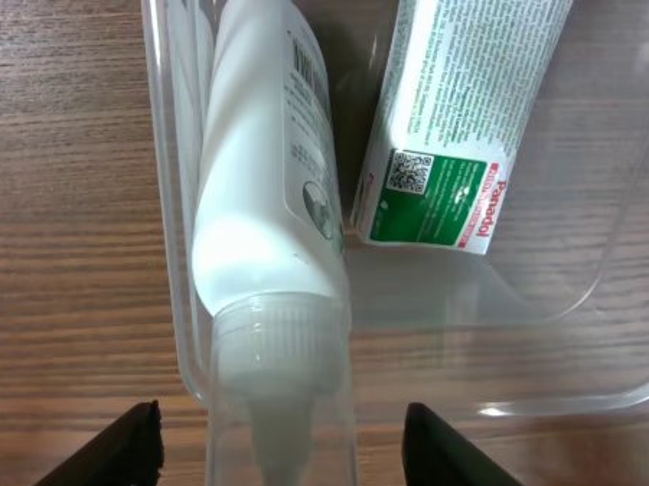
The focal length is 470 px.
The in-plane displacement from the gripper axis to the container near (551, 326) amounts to 5.2 inches right and 2.3 inches down.
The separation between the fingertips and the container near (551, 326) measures 7.5 inches.
